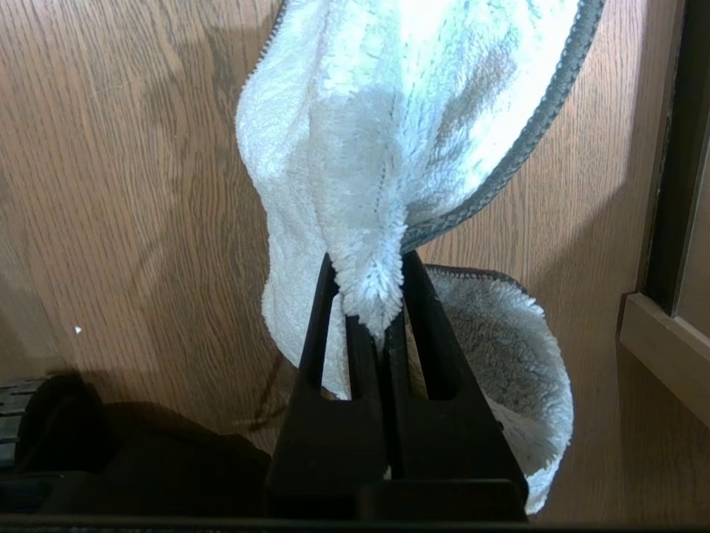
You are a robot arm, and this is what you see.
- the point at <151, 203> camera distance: 45 centimeters
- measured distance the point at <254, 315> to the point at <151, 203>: 16 centimeters
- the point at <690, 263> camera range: 48 centimeters
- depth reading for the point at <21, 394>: 44 centimeters
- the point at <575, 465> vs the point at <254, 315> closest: the point at <254, 315>
